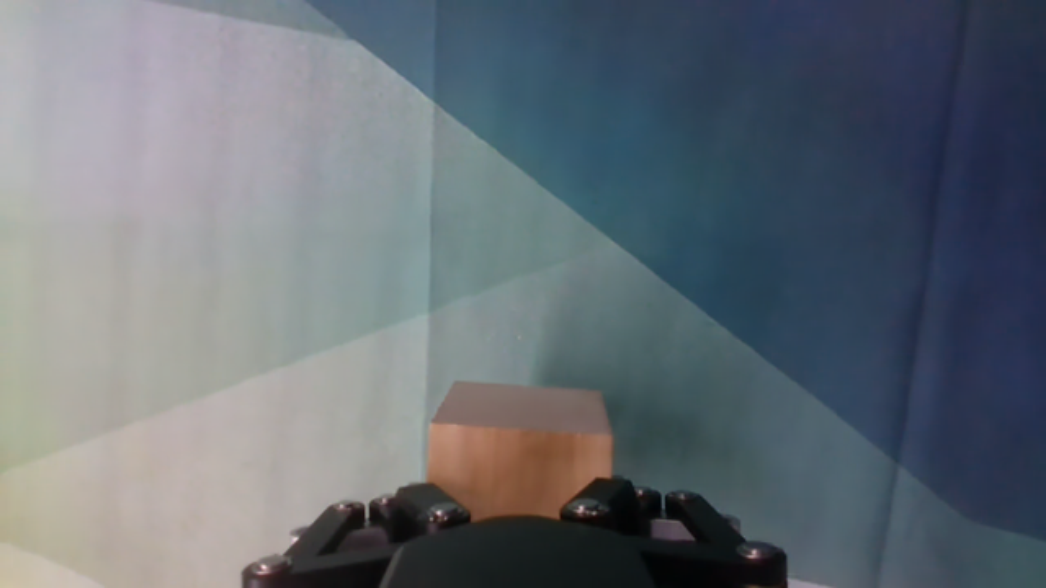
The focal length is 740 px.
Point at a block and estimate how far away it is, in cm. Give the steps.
Location: (520, 438)
Endpoints: (428, 449), (612, 457)
Apparent size = sqrt((612 - 428)^2 + (457 - 449)^2) = 184 px
Real size: about 4.3 cm
Distance from the camera = focal length * real size / apparent size = 740 * 4.3 / 184 = 17.3 cm
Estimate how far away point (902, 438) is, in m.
0.326
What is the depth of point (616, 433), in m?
0.333
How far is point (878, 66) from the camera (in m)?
0.299
